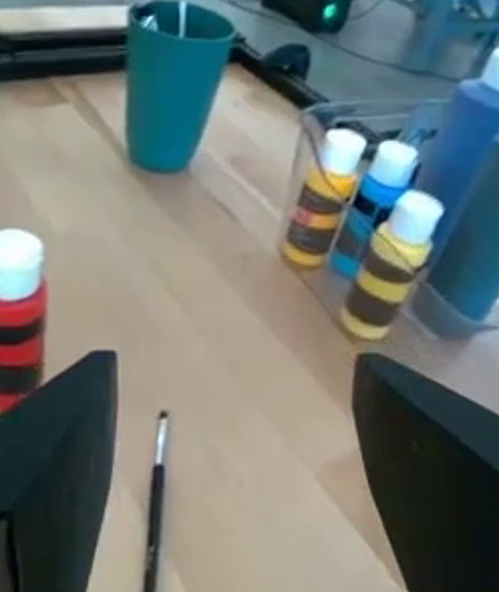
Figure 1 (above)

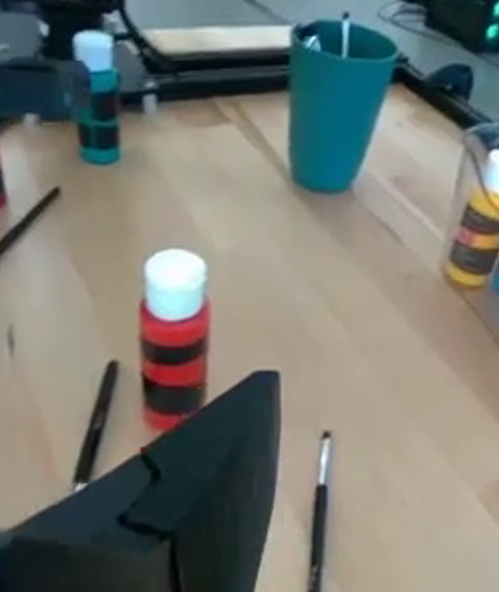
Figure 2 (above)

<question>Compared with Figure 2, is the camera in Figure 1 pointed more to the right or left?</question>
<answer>right</answer>
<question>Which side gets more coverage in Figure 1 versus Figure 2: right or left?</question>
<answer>right</answer>
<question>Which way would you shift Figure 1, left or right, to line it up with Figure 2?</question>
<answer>right</answer>
